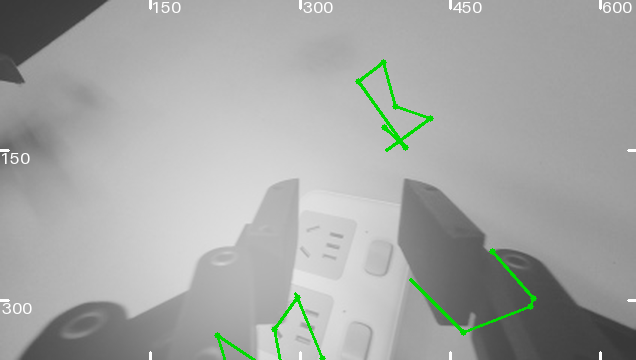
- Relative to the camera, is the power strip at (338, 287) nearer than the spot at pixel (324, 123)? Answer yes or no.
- Yes.
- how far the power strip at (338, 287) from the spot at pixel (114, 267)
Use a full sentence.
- The direct distance between the power strip at (338, 287) and the spot at pixel (114, 267) works out to 18 cm.
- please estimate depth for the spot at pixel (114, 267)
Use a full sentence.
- The spot at pixel (114, 267) has a depth from the camera of 24 cm.
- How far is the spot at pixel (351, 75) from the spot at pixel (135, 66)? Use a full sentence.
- The Euclidean distance from the spot at pixel (351, 75) to the spot at pixel (135, 66) measures 27 cm.
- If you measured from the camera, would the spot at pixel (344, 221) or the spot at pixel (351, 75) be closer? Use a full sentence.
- Looking at the spot at pixel (344, 221) and the spot at pixel (351, 75), what sits nearer the lens is the spot at pixel (344, 221).
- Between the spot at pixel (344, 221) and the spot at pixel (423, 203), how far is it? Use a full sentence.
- The distance from the spot at pixel (423, 203) to the spot at pixel (344, 221) is 10 cm.
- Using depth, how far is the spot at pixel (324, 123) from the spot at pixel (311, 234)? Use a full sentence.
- The spot at pixel (324, 123) and the spot at pixel (311, 234) are 11 cm apart.
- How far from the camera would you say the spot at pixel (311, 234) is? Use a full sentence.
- From the lens, the spot at pixel (311, 234) is about 18 cm away.
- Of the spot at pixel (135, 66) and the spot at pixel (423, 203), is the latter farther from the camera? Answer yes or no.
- No.
